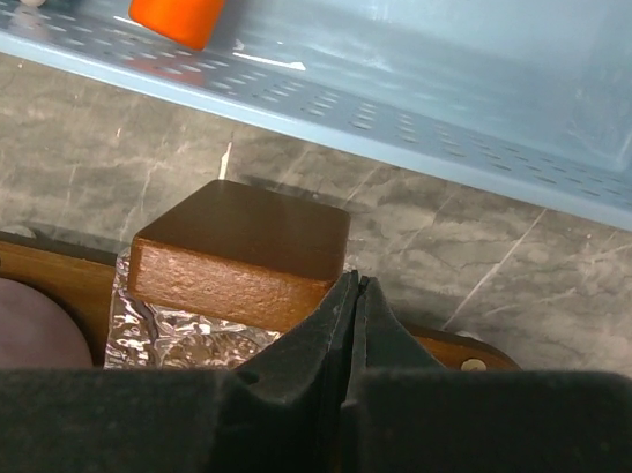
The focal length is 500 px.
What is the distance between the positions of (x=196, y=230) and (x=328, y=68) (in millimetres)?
95

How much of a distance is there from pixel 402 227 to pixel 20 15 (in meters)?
0.164

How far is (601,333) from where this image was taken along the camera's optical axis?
0.239m

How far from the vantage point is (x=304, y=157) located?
22.8 centimetres

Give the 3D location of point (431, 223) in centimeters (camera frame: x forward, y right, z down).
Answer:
(23.1, 5.4, -0.6)

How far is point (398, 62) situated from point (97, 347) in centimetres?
18.3

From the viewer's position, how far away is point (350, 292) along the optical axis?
12.5 centimetres

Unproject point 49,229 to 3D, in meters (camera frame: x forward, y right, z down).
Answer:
(0.253, -0.125, -0.004)

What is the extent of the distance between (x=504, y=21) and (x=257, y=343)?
0.523ft

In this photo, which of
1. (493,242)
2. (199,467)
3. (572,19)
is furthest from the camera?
(493,242)

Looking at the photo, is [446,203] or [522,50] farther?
[446,203]

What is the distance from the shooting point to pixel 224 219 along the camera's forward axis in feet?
0.574

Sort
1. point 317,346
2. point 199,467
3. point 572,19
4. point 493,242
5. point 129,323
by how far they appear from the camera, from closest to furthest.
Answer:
point 199,467, point 317,346, point 129,323, point 572,19, point 493,242

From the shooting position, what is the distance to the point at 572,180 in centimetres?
16.1

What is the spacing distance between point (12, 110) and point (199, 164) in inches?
3.32

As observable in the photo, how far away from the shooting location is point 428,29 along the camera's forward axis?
0.201 meters

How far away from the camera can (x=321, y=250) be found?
0.166 meters

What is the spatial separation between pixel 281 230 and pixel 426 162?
0.062 meters

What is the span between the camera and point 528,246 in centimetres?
22.9

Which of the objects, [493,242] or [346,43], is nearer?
[346,43]

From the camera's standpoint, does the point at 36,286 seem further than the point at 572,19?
Yes

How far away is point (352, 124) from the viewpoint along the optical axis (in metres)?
0.155

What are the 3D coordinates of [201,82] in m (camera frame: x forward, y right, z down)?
(0.151, -0.033, -0.045)
